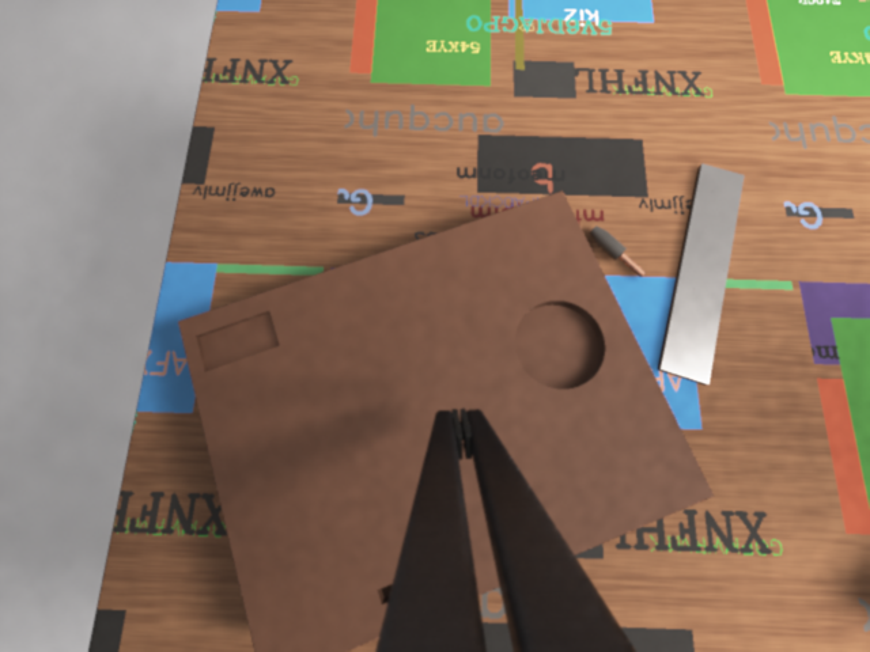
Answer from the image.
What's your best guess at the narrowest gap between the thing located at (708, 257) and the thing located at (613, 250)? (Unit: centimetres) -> 2 centimeters.
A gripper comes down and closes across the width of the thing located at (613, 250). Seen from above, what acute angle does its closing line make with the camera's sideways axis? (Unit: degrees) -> 44 deg.
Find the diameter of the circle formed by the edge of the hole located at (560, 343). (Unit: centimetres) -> 4 centimeters.
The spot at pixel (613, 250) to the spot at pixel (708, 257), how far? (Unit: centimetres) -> 6 centimeters.
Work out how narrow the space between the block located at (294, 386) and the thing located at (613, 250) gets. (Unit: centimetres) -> 2 centimeters.
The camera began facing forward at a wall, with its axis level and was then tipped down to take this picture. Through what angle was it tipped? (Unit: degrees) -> 76 deg.
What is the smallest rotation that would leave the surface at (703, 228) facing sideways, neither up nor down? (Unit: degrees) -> 90 deg.
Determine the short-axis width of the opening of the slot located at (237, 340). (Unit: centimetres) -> 2 centimeters.
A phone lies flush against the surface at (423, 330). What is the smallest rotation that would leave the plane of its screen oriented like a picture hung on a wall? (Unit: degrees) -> 90 deg.
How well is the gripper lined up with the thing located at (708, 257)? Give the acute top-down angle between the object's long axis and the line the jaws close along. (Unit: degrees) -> 70 deg.
